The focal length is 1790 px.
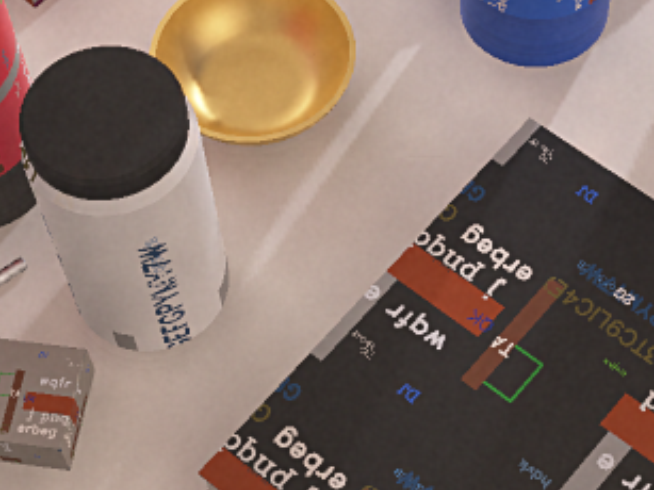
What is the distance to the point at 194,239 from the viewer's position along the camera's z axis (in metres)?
0.768

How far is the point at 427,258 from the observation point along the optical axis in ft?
2.691

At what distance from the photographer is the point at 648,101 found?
887 mm

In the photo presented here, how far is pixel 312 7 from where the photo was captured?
89.9 cm

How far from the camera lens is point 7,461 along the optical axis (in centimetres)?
80.7

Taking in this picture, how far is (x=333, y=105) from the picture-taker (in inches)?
33.82

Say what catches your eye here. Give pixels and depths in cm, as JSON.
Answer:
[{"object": "book", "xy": [505, 412], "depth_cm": 78.0}, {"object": "jar", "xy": [126, 194], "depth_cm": 71.4}]
